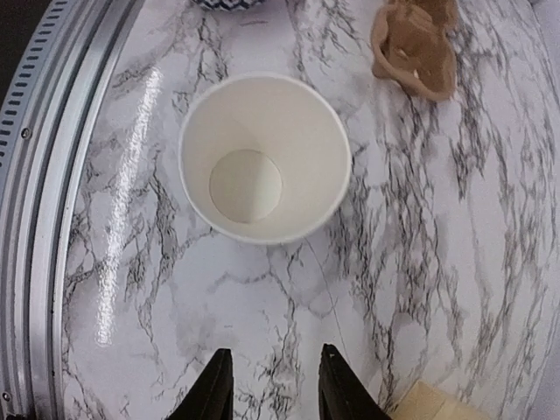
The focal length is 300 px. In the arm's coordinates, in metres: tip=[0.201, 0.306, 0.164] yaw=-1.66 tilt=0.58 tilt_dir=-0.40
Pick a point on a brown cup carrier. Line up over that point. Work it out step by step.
Brown cup carrier: at (413, 50)
Spot straight below the gripper: (237, 287)
Offset right in the image ≈ 0.195 m
Offset up in the image ≈ 0.249 m
Image right, in the arm's axes = (cos(yaw), sin(yaw)) = (cos(-1.66), sin(-1.66)) = (-0.089, -0.996)
Image up, in the arm's axes = (-sin(yaw), cos(yaw)) = (0.996, -0.089)
Move = offset right × image right + offset up × image up = 0.195 × (-0.089, -0.996) + 0.249 × (0.996, -0.089) = (0.231, -0.216) m
New position = tip + move = (0.201, 0.306) + (0.231, -0.216) = (0.432, 0.090) m
Distance to move = √(0.231² + (-0.216)²) = 0.316 m
Lined up before the move (within 0.02 m)? 0.316 ≥ 0.02, so no
